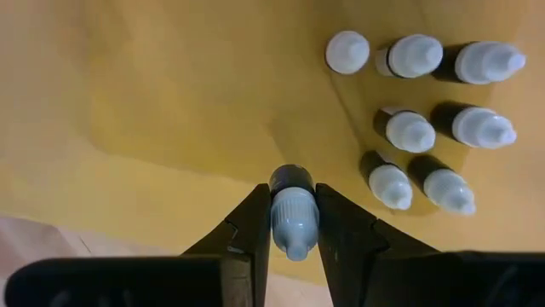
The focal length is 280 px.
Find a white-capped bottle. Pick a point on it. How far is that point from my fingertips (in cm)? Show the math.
Where the fingertips would meet: at (297, 201), depth: about 10.9 cm
White-capped bottle: at (466, 122), depth: about 12.4 cm
Forward = object depth - fingertip depth = 12.4 - 10.9 = 1.5 cm
Right of the fingertips: about 7.8 cm
Down from the fingertips: about -3.3 cm
Distance = sqrt(forward^2 + right^2 + down^2) = sqrt(1.5^2 + 7.8^2 + (-3.3)^2) = 8.6 cm
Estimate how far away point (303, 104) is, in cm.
16.1
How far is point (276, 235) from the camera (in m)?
0.091
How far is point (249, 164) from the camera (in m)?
0.175
